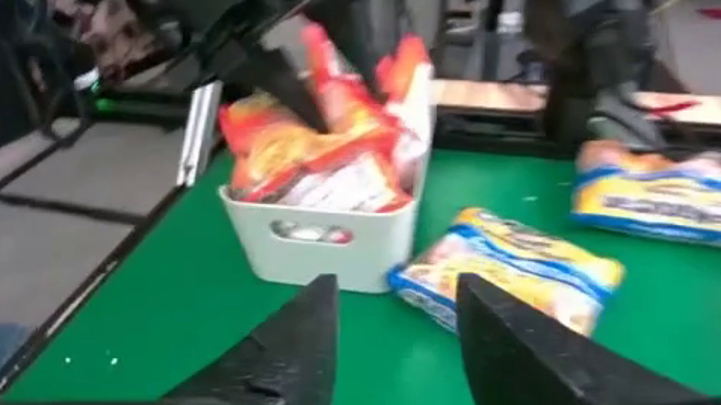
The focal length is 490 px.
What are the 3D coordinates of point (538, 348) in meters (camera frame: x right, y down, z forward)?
(0.026, 0.021, 0.070)

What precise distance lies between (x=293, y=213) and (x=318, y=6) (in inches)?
5.00

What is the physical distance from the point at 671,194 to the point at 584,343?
1.252 ft

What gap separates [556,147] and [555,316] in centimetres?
24.3

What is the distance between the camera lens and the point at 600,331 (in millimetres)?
323

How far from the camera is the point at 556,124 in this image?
484mm

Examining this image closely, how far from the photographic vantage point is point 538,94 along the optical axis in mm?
587

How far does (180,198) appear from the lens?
47.6cm

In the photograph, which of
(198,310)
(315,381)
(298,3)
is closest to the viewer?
(315,381)

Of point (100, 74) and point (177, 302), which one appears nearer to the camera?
point (177, 302)

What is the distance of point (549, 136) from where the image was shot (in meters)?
0.497

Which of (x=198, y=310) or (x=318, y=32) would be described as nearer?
(x=318, y=32)

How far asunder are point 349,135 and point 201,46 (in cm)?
10.5

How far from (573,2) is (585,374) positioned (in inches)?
16.29

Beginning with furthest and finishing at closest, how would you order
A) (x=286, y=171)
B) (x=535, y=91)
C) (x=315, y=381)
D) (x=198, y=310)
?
(x=535, y=91), (x=198, y=310), (x=286, y=171), (x=315, y=381)

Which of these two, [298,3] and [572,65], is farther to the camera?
[572,65]

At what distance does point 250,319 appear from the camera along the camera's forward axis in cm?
34.7

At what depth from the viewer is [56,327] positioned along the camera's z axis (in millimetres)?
350

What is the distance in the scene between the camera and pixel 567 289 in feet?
1.016

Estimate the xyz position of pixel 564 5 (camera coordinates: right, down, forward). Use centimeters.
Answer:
(16.7, -16.1, 40.6)

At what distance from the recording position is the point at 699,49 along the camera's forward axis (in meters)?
2.761

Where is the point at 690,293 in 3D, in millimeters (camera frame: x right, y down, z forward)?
(234, 65, 346)
